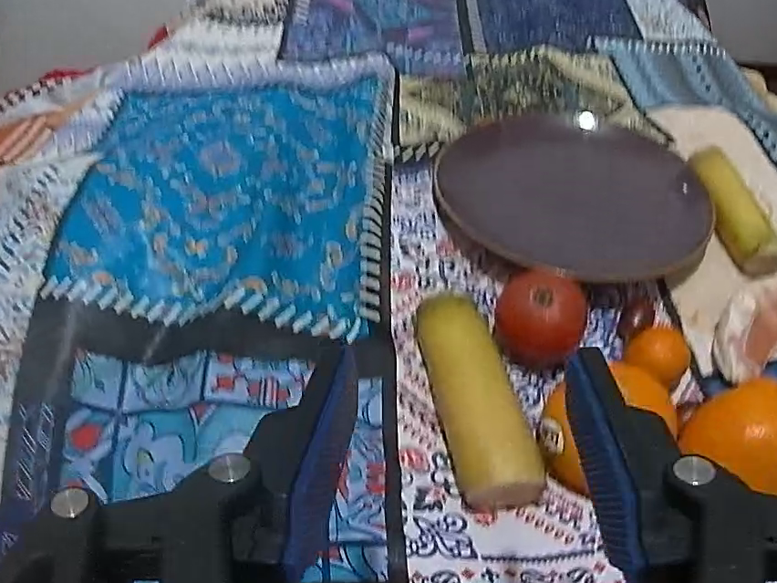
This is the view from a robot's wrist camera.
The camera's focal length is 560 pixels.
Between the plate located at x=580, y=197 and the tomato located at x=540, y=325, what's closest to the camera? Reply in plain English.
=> For the plate located at x=580, y=197 versus the tomato located at x=540, y=325, closer to the camera is the tomato.
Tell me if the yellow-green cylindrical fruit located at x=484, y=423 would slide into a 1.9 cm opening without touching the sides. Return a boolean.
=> false
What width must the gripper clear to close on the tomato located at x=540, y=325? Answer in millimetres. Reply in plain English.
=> The true width of the tomato located at x=540, y=325 is 46 mm.
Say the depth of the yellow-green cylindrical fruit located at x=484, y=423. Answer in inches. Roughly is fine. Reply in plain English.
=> The yellow-green cylindrical fruit located at x=484, y=423 has a depth from the camera of 9 in.
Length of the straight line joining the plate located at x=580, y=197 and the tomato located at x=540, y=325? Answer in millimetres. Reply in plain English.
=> The vector from the plate located at x=580, y=197 to the tomato located at x=540, y=325 has a length of 141 mm.
